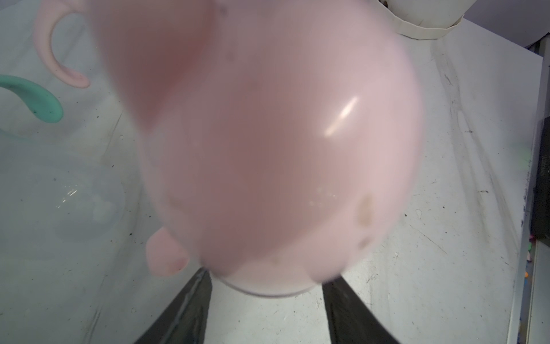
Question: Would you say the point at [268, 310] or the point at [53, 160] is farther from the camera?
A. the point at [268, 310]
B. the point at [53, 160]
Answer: B.

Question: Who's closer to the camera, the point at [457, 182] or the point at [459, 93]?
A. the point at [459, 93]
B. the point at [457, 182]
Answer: B.

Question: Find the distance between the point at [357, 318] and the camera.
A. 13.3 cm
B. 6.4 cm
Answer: B.

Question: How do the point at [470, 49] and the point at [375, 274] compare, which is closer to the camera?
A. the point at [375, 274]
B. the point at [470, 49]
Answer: A.

